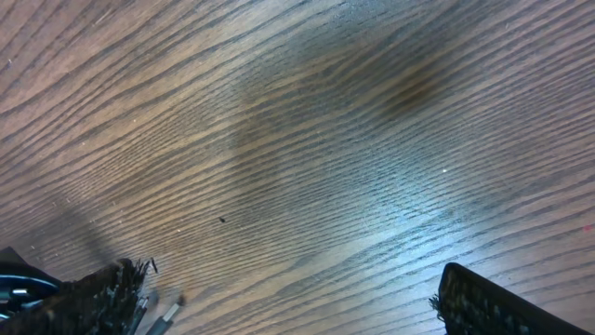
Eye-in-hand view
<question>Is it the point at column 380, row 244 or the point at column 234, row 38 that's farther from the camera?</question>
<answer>The point at column 380, row 244.</answer>
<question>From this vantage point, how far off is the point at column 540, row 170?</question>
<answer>Approx. 0.14 m.</answer>
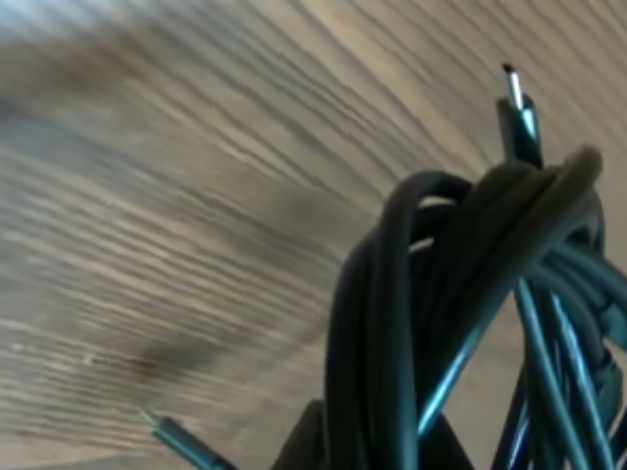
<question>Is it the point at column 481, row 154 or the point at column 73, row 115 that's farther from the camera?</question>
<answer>The point at column 481, row 154.</answer>
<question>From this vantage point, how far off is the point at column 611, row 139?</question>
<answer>Approx. 0.35 m.</answer>
